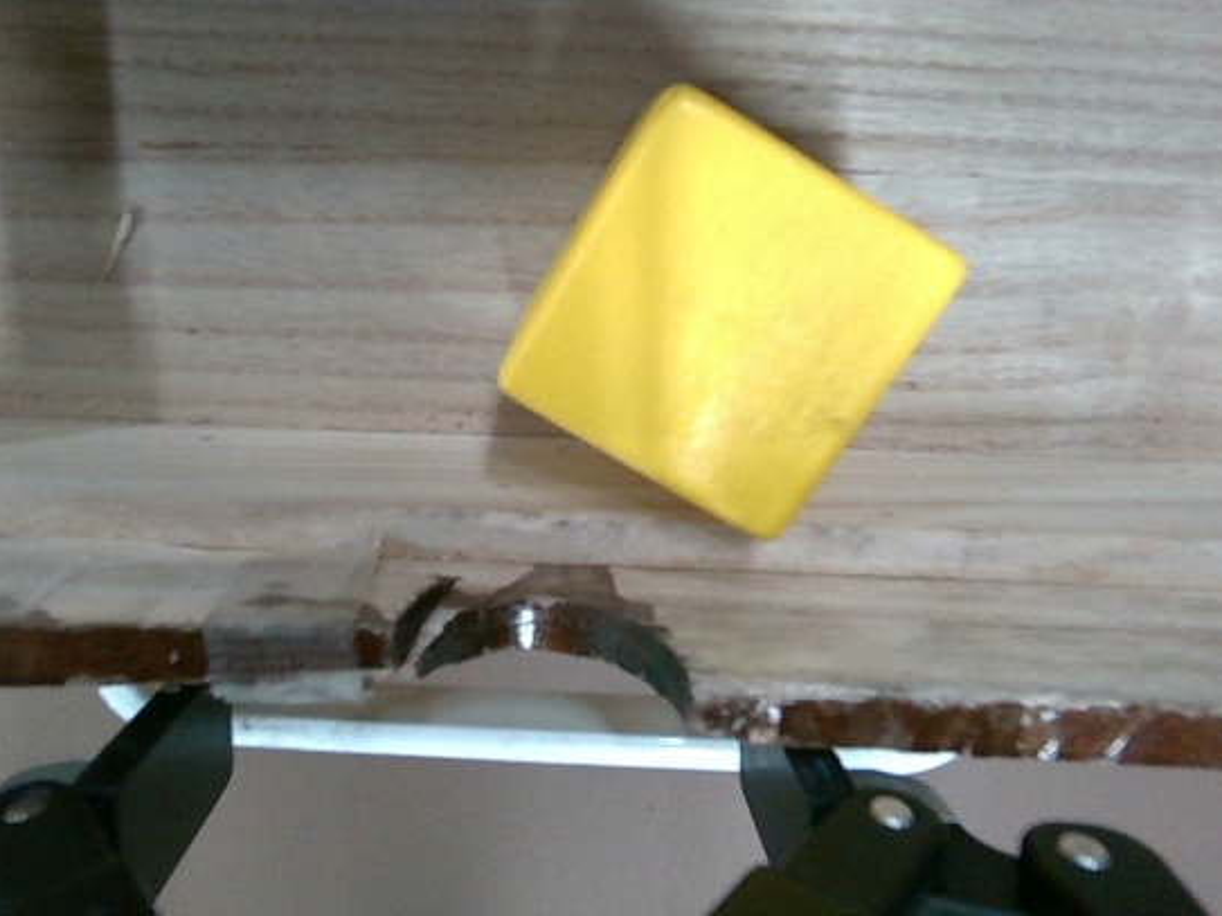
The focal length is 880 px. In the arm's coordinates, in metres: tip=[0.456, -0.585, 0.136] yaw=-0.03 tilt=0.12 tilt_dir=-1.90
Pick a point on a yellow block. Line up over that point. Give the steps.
Yellow block: pixel (730, 307)
Going straight down, the gripper lands at: (485, 715)
Error right in the picture ≈ 0.039 m
Error up in the picture ≈ 0.080 m
Picture right, in the arm's axes = (cos(yaw), sin(yaw)) = (cos(-0.03), sin(-0.03)) = (1.000, -0.030)
Picture up, in the arm's axes = (-sin(yaw), cos(yaw)) = (0.030, 1.000)
Move = error right * picture right + error up * picture up = 0.039 * (1.000, -0.030) + 0.080 * (0.030, 1.000) = (0.041, 0.079) m
Goal = tip + move = (0.456, -0.585) + (0.041, 0.079) = (0.497, -0.506) m
Length of the move = sqrt(0.041^2 + 0.079^2) = 0.089 m
Lined up before moving (within 0.02 m)? 0.089 >= 0.02, so no
